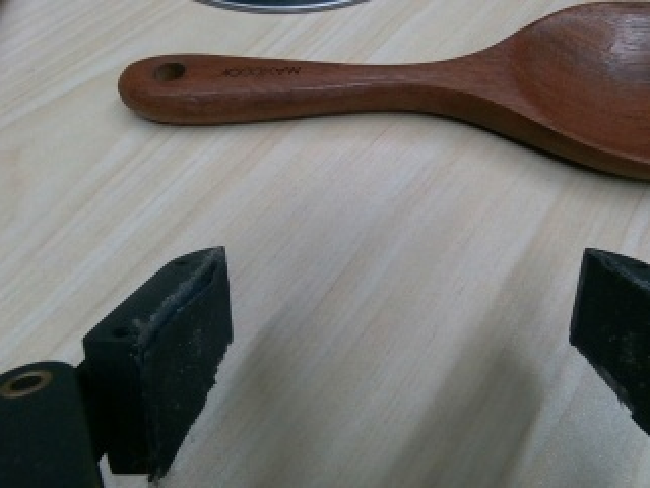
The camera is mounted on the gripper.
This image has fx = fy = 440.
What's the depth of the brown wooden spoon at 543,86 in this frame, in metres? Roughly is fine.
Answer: Estimated at 0.13 m.
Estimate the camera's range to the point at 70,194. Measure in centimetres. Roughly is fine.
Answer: Maybe 14 cm.
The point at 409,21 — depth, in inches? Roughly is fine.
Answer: Maybe 7 in.
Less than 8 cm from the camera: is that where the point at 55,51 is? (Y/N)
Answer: N
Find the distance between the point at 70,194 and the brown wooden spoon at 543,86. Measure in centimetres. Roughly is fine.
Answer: I get 15 cm.
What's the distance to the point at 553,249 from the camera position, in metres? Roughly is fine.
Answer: Estimated at 0.12 m.
